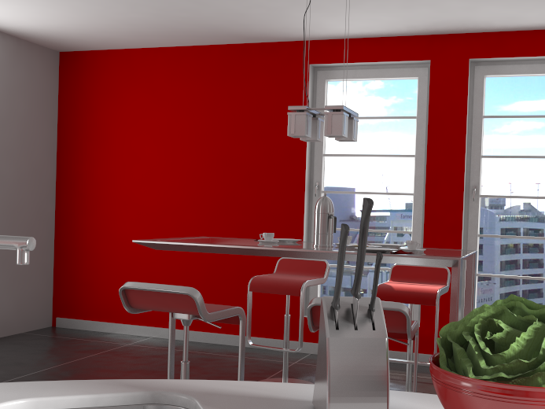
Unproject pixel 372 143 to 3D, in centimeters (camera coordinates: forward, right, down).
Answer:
(574, 82, -50)

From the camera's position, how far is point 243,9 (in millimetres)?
5015

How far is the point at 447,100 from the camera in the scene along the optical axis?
5.39m

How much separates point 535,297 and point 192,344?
2.85 meters

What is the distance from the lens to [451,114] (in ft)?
17.6

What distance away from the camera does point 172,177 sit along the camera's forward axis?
6277mm

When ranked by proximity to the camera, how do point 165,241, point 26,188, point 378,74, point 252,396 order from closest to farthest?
point 252,396
point 165,241
point 378,74
point 26,188

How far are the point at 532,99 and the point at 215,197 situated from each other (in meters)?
2.73

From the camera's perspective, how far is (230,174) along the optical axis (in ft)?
19.9

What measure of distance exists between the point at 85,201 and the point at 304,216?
2164mm

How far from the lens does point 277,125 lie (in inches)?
233

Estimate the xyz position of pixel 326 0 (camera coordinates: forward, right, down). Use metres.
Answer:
(4.71, 0.37, -1.37)

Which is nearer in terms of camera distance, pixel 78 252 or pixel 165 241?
pixel 165 241

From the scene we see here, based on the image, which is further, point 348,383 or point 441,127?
point 441,127

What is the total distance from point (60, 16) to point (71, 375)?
2695 mm

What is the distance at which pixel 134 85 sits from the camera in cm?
643

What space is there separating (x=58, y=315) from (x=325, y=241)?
3909 millimetres

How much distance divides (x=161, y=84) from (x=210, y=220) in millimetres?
1307

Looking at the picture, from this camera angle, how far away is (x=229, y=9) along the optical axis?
503cm

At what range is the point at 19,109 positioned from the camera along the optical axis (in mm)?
6273

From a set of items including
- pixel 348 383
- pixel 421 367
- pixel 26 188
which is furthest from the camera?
pixel 26 188

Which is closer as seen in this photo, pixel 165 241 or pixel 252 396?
pixel 252 396

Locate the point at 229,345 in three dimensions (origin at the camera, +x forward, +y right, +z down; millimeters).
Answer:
(6008, -372, 1218)
